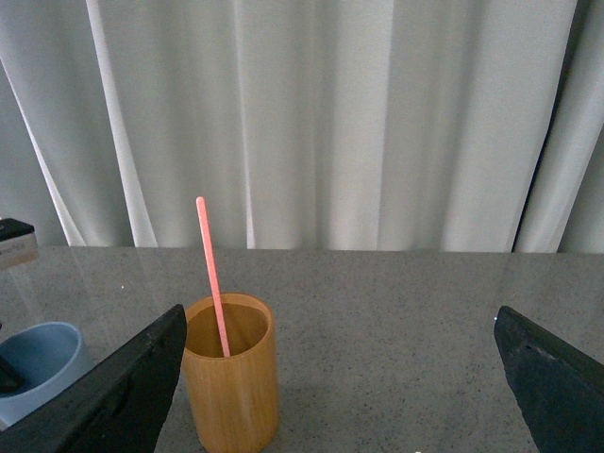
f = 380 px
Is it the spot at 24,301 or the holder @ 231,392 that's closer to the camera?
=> holder @ 231,392
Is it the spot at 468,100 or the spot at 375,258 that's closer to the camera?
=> spot at 468,100
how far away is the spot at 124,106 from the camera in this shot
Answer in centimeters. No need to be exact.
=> 52
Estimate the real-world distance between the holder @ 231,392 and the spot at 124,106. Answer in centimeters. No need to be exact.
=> 43
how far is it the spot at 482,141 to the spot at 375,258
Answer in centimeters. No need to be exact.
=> 24
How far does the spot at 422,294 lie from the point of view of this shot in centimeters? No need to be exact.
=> 54
